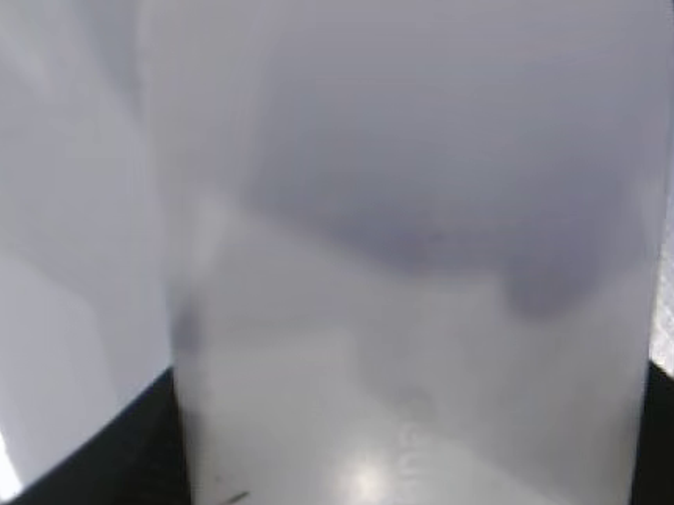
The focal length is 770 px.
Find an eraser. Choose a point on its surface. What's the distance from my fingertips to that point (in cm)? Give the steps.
Where the fingertips would meet: pixel (412, 401), depth ≈ 12.1 cm
Eraser: pixel (408, 239), depth ≈ 9.1 cm
Forward = object depth − fingertip depth = 9.1 − 12.1 = -3.0 cm
Right of the fingertips ≈ 0.0 cm
Down from the fingertips ≈ -2.5 cm
Total distance = √(forward² + right² + down²) = √((-3.0)² + 0.0² + (-2.5)²) = 3.9 cm
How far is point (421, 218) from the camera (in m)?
0.091
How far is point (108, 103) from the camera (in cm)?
13.7
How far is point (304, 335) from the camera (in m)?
0.095
